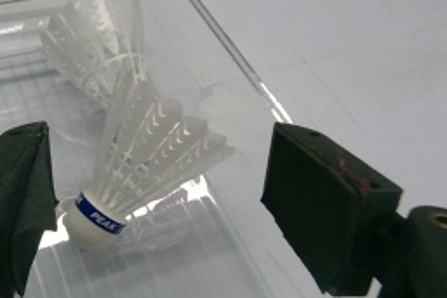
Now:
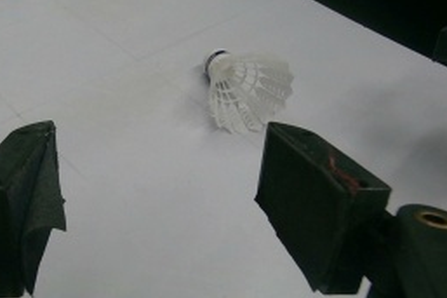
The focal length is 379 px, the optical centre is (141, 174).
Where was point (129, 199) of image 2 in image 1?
[410, 167]
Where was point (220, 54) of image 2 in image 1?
out of view
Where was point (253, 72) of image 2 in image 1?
out of view
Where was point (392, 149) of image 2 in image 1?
out of view
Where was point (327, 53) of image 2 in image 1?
out of view
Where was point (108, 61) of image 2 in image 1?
[384, 27]
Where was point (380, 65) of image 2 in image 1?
out of view
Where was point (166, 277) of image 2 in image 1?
hidden
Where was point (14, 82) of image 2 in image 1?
[298, 29]
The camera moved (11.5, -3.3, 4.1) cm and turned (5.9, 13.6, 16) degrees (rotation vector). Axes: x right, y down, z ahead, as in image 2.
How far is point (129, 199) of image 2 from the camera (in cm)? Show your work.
Match in image 1: (410, 167)
Lens distortion: small
Without the rotation = (410, 167) rotated by (-5.9, -13.6, -16) degrees = (287, 151)
Shift in x = 287 − 129 = 158 px
Pixels from centre = 287 − 141 = 146 px
Depth = (focal length × move right − pixels from centre × move ahead) ÷ shift = (379 × 11.5 − 146 × 4.1) ÷ 158 = (4358.5 − 598.6) ÷ 158 = 3759.9 ÷ 158 = 23.8 cm
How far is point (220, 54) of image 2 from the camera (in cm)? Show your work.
Match in image 1: out of view, so can't triangulate
Depth ≈ 30.7 cm
